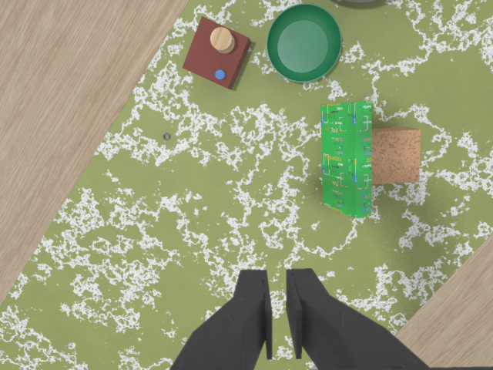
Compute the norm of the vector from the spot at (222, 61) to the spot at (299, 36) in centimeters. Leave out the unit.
10.9

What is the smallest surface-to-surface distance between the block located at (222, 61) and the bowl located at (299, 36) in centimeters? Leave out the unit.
2.1

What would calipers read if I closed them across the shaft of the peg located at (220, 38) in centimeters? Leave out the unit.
2.6

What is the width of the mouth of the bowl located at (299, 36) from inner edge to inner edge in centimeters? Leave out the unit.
9.2

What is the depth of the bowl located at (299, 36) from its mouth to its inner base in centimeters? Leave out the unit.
2.5

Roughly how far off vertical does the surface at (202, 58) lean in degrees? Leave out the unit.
90

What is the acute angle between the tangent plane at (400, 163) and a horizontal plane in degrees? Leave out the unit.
0

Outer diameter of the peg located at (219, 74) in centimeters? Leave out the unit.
1.1

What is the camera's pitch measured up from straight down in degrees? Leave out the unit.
13

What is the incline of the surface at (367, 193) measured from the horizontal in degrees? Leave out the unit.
26

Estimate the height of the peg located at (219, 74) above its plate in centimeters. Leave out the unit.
1.0

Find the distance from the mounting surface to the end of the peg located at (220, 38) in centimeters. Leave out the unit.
3.0

